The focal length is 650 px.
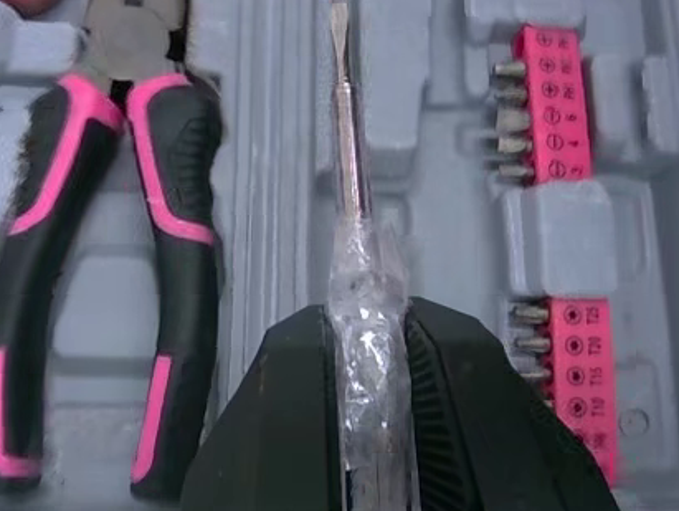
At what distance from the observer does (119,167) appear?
0.166 m

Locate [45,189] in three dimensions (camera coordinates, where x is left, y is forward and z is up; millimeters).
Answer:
(71, 153, 16)

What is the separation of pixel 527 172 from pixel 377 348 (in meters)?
0.100

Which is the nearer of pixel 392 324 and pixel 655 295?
pixel 392 324

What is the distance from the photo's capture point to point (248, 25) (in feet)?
0.548

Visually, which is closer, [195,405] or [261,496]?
[261,496]

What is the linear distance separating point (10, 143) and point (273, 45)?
7.0 cm

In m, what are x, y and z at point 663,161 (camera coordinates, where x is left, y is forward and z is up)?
(-0.087, 0.177, 0.025)

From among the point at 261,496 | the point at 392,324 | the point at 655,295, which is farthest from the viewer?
the point at 655,295

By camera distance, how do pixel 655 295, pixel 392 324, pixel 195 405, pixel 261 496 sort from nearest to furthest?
1. pixel 261 496
2. pixel 392 324
3. pixel 195 405
4. pixel 655 295

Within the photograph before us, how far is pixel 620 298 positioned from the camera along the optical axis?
173 millimetres

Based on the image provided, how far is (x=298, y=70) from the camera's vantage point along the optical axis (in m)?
0.166

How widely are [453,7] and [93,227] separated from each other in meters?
0.115

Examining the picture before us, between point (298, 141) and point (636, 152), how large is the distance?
0.303 feet

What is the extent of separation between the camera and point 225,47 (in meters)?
0.167

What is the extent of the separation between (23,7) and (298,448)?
15.7 cm

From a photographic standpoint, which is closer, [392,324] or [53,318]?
[392,324]

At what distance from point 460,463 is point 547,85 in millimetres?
137

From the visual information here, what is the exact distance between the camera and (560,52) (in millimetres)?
179

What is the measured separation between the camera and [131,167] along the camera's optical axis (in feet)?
0.542

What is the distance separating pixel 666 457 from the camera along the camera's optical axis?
16.3 centimetres

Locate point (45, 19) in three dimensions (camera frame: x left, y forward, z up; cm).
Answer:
(8.0, 17.3, 6.4)

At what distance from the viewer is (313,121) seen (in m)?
0.163
